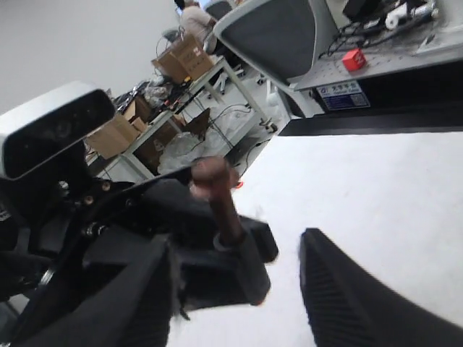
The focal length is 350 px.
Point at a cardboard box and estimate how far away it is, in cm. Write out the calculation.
Location: (118, 134)
Edges: (97, 152), (128, 121)
Apparent span = √((128 − 97)² + (152 − 121)²) = 44 px
True span ≈ 26.5 cm
Distance = focal length × true span ÷ apparent span = 350 × 26.5 ÷ 44 = 210.8 cm
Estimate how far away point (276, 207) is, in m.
0.666
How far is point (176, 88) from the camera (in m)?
2.523
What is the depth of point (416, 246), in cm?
43.4
